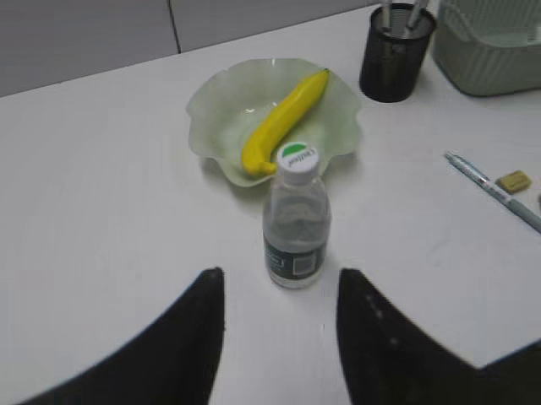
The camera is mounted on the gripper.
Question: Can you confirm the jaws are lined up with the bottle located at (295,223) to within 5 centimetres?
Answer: No

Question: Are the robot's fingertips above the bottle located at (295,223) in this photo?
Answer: No.

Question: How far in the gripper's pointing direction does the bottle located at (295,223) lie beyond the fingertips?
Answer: Approx. 0.196 metres.

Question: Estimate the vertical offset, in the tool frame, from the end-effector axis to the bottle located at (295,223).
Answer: Down: 0.067 metres.

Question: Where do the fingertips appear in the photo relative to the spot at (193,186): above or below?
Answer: Below.

